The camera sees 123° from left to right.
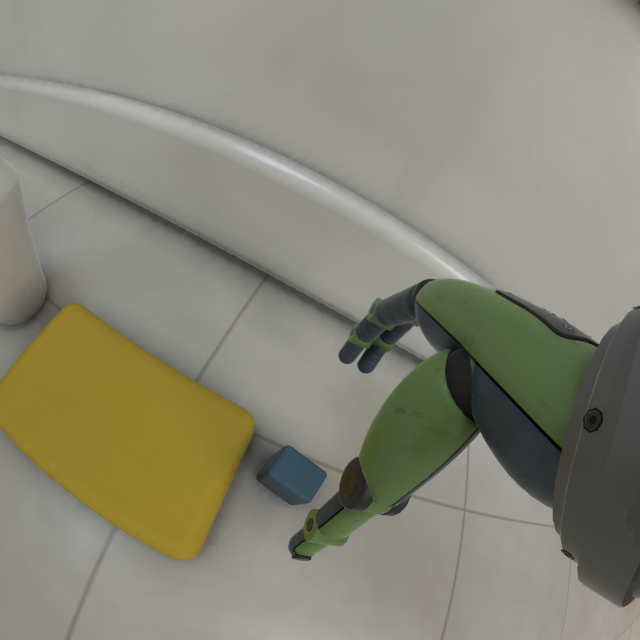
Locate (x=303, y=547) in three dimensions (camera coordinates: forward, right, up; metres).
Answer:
(0.117, -0.008, -0.111)

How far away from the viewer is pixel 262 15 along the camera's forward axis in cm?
16.0

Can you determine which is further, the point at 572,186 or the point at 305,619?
the point at 572,186

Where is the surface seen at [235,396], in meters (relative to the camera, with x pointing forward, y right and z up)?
(0.250, -0.074, -0.067)

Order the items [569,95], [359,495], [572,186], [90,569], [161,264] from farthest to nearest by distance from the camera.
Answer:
[161,264]
[572,186]
[569,95]
[90,569]
[359,495]

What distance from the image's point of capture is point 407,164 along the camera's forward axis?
9.16 inches

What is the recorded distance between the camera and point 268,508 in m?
0.203

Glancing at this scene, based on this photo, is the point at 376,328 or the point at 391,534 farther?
the point at 391,534

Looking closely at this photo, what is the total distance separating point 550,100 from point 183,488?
0.404m

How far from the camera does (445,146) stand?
211mm

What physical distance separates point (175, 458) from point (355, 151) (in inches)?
11.17

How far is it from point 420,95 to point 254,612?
0.425m

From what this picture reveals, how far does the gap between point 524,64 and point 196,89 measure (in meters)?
0.302

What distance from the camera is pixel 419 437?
7.5 centimetres

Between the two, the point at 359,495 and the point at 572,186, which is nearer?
the point at 359,495

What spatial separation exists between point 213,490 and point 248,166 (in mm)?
274

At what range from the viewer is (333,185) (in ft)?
0.858

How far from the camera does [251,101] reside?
224 mm

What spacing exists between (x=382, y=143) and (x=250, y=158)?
123 millimetres

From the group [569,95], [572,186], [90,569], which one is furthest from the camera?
[572,186]

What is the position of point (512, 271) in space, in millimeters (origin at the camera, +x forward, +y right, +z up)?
(267, 202, 51)

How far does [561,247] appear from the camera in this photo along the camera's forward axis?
8.97 inches

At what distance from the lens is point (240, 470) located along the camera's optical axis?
213 mm
